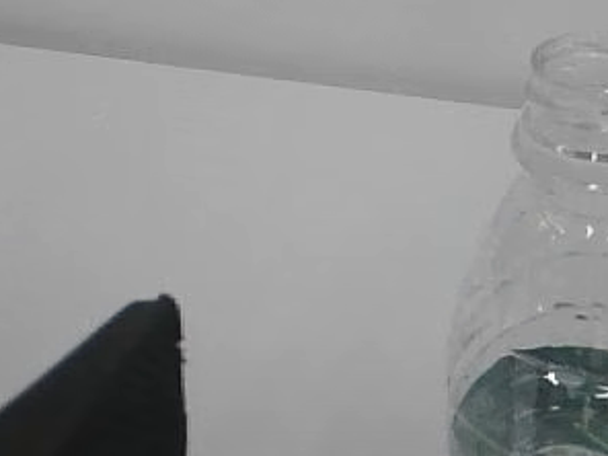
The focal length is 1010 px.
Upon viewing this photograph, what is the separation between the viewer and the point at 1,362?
0.381 metres

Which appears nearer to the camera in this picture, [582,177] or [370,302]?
[582,177]

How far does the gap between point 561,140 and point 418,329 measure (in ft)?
0.692

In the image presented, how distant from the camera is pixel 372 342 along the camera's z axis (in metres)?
0.374

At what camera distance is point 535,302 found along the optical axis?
194 millimetres

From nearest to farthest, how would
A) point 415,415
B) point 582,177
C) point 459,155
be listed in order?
point 582,177, point 415,415, point 459,155

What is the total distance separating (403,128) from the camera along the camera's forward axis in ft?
1.641

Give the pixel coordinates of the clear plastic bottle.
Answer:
[586,350]

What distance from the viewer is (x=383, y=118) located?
20.14 inches

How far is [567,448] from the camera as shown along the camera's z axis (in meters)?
0.197

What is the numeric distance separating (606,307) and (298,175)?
0.293m

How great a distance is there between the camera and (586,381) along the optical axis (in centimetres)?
19.4

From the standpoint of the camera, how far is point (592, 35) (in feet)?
1.616

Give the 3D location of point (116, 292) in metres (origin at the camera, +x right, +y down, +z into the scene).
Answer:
(-0.071, 0.024, 0.409)

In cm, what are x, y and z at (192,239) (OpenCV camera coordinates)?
(-4.6, 0.4, 43.6)

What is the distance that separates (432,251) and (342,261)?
0.037 m

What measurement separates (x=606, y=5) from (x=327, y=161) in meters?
0.159

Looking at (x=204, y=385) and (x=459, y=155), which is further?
(x=459, y=155)
